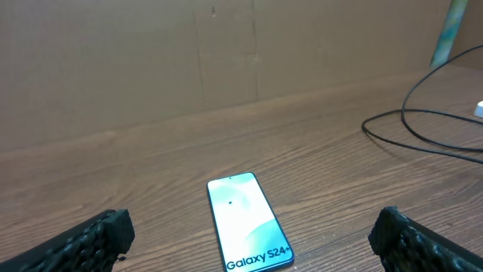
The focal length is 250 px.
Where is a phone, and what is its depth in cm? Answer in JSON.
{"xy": [255, 248], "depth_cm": 26.9}
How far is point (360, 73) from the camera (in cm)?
77.0
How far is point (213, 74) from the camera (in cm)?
60.7
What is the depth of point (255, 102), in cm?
66.7
